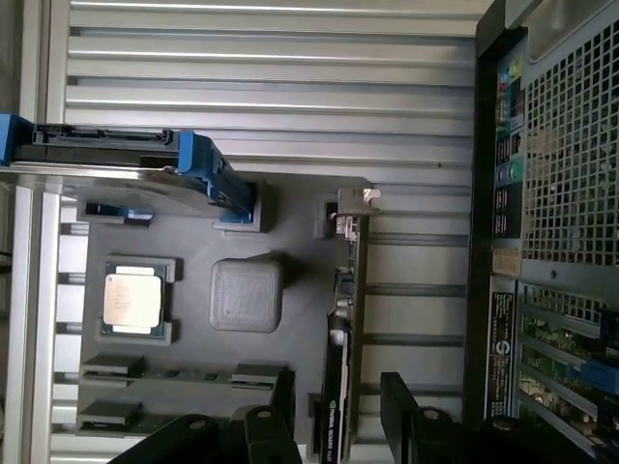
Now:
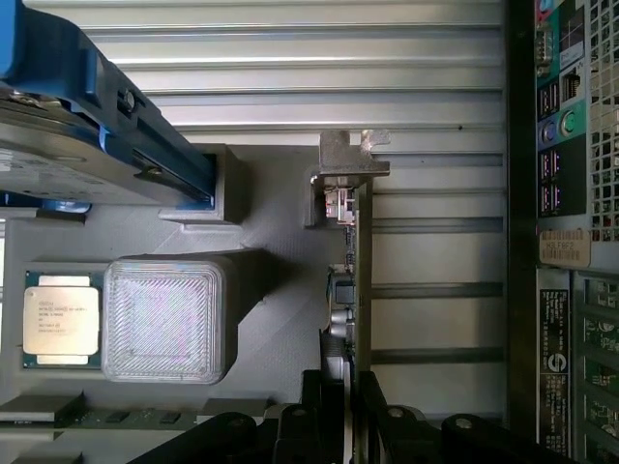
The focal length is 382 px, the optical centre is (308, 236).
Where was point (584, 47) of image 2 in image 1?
[524, 119]
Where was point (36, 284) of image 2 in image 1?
[114, 272]
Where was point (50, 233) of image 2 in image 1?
[122, 234]
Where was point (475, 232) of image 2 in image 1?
[447, 246]
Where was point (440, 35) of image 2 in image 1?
[427, 92]
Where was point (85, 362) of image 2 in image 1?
[148, 332]
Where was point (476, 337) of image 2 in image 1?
[443, 327]
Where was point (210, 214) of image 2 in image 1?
[249, 226]
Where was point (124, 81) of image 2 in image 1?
[220, 155]
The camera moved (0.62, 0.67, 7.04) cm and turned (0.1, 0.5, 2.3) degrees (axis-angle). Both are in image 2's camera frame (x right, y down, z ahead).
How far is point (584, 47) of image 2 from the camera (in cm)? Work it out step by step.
Same point in image 1: (524, 119)
Lens distortion: small
Without the rotation = (524, 119) rotated by (-0.1, -0.5, -2.3) degrees = (515, 112)
Shift in x = 515 - 584 = -69 px
Pixels from centre = 515 - 308 = 207 px
Depth = (focal length * move right - pixels from centre * move ahead) / shift = (382 * 0.62 - 207 * 7.04) / (-69) = (236.84 - 1457.28) / (-69) = -1220.44 / (-69) = 17.7 cm
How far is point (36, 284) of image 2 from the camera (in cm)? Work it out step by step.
Same point in image 1: (114, 272)
Lens distortion: small
Without the rotation = (114, 272) rotated by (-0.1, -0.5, -2.3) degrees = (111, 281)
Shift in x = 111 - 36 = 75 px
Pixels from centre = 111 - 308 = -197 px
Depth = (focal length * move right - pixels from centre * move ahead) / shift = (382 * 0.62 - (-197) * 7.04) / 75 = (236.84 - (-1386.88)) / 75 = 1623.72 / 75 = 21.6 cm
